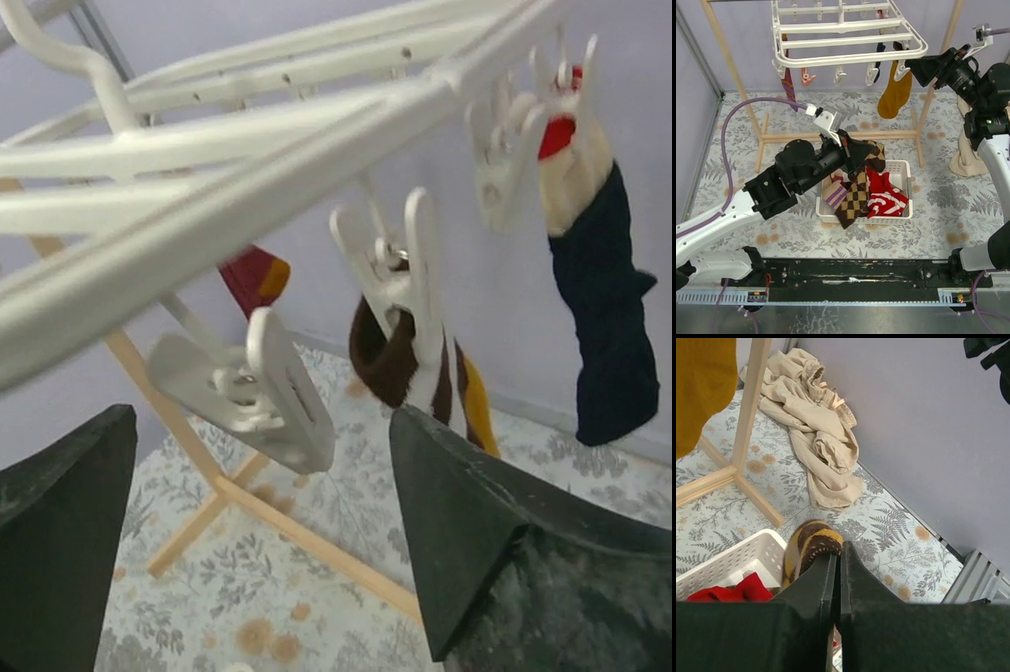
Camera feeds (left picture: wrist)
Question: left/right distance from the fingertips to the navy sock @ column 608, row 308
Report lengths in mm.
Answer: right 180

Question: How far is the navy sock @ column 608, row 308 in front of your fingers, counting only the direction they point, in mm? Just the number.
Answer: 134

